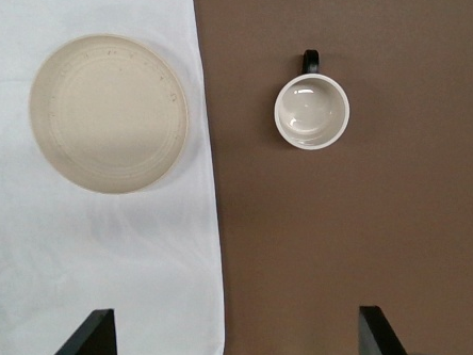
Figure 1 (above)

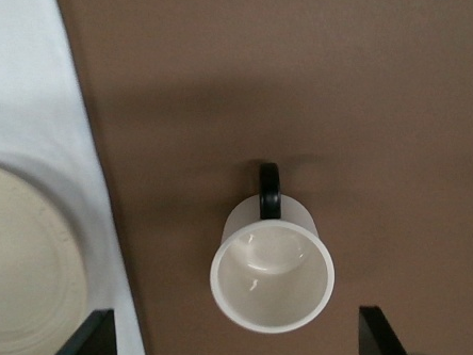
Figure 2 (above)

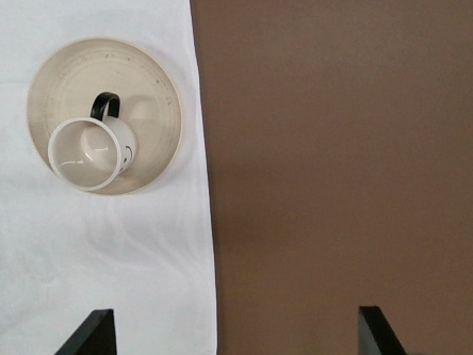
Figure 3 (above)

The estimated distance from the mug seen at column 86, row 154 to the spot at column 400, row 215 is 47.5 centimeters.
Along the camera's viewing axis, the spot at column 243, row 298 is 66.1 centimeters out.
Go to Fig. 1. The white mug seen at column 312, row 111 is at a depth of 58.6 centimeters.
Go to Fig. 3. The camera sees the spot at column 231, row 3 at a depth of 57.1 centimeters.
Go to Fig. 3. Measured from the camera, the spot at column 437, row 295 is 62.8 centimeters away.
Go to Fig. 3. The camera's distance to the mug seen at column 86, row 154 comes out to 62.0 centimeters.
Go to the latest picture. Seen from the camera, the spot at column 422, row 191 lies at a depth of 59.8 centimeters.
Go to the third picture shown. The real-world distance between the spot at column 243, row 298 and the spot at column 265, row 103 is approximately 30.8 centimeters.
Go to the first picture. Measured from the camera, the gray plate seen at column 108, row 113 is 60.5 centimeters away.
